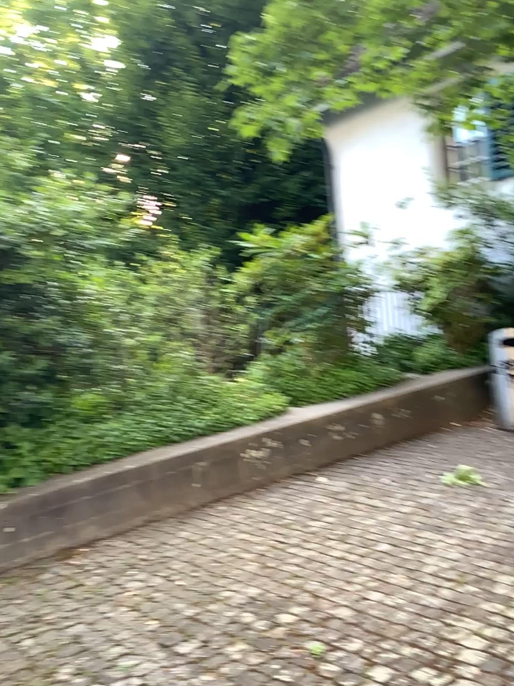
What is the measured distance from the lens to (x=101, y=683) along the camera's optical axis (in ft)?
8.29

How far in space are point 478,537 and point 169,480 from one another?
2.14 m

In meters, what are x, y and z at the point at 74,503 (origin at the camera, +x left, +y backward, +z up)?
(1.14, -4.47, -1.00)

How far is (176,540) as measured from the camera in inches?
159

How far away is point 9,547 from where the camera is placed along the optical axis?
397cm

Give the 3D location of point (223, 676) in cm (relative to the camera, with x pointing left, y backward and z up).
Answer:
(12, -252, -117)

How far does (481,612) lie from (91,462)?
2.78 m

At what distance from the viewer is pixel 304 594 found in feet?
10.3

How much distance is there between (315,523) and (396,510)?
0.50 metres

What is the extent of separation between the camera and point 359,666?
2511mm

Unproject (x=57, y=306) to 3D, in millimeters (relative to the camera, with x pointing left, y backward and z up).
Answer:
(1303, -4682, 236)

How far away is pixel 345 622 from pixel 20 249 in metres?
2.79

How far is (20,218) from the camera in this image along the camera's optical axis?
415cm

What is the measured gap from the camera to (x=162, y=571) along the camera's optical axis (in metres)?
3.57

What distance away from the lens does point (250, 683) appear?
2454 millimetres

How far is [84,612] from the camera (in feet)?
10.4
